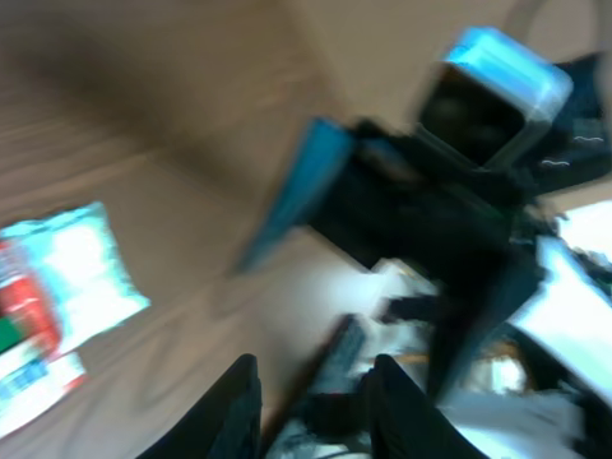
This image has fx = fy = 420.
The estimated depth of the spot at pixel (278, 157) from the camera is 29 in.
The distance between the lens and the spot at pixel (171, 213) is 21 in.
distance from the spot at pixel (357, 225) to the spot at pixel (488, 149) is roughly 3 in
The distance from the camera to the spot at pixel (103, 440) comes out to 16 in.
Out of the spot at pixel (488, 149) and the spot at pixel (42, 167), the one further from the camera is the spot at pixel (42, 167).
